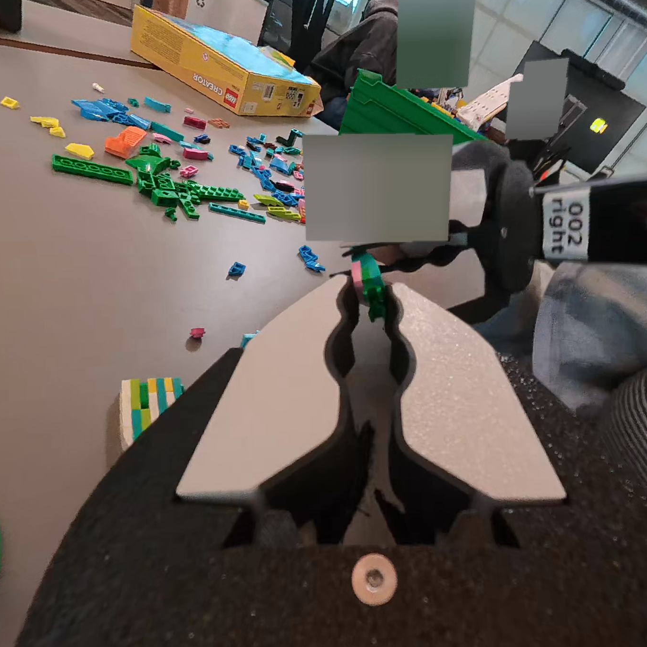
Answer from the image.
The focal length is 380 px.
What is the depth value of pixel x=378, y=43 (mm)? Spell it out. One thousand six hundred seventy-three millimetres
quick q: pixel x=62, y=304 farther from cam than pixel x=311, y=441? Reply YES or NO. YES
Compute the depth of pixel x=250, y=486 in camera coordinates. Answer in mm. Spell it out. Sixty-seven millimetres
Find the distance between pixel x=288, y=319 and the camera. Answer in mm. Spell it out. One hundred eight millimetres
